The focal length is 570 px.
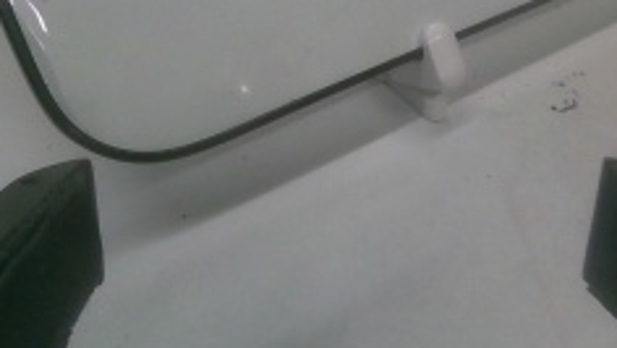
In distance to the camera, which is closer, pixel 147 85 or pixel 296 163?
pixel 147 85

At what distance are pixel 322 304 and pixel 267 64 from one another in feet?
0.230

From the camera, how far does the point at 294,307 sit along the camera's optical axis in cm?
15.7

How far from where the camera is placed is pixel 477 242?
17.5cm

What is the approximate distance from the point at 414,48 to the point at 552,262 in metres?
0.080

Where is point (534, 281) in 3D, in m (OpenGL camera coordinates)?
(0.065, -0.031, -0.168)

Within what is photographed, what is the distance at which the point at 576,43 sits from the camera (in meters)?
0.247

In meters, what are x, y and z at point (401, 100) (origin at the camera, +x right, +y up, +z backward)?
(0.035, 0.028, -0.214)

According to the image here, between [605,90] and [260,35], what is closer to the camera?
[260,35]

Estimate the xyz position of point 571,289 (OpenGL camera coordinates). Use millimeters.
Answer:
(75, -33, -167)

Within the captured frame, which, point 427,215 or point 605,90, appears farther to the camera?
point 605,90

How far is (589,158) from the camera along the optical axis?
0.202 m

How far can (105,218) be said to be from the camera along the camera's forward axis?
170 mm

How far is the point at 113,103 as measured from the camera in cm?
14.5

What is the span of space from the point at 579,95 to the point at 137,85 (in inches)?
6.67

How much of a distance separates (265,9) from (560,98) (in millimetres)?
127

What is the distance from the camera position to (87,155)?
187 mm

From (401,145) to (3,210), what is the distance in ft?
0.478

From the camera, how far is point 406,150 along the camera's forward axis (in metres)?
0.198

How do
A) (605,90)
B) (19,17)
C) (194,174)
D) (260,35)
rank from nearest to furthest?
(19,17) → (260,35) → (194,174) → (605,90)

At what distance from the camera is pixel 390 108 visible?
211 mm

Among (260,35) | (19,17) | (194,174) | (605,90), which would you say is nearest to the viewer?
(19,17)

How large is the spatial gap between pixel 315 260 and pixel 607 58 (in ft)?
0.531
